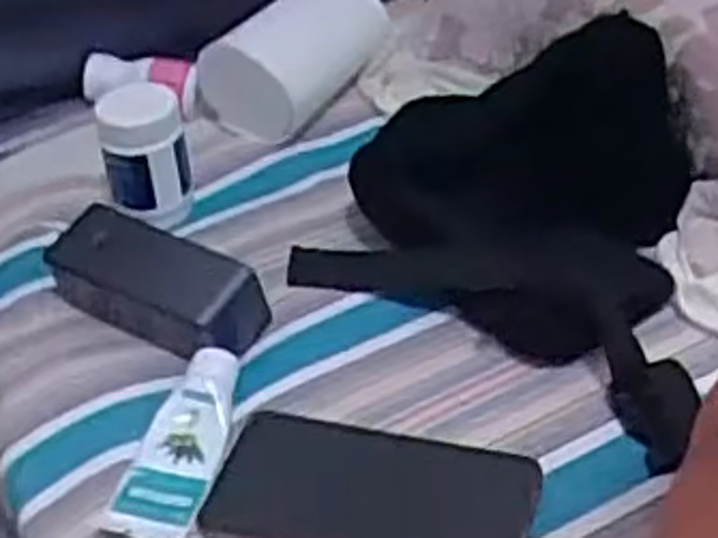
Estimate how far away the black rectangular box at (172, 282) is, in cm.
73.7
